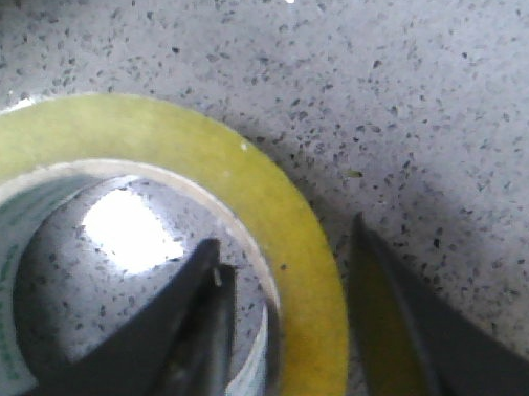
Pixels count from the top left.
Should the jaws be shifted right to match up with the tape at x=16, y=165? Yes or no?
No

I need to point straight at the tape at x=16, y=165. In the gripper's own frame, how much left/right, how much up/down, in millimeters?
left: 61 / up: 24

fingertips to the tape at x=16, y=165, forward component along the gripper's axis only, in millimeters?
6

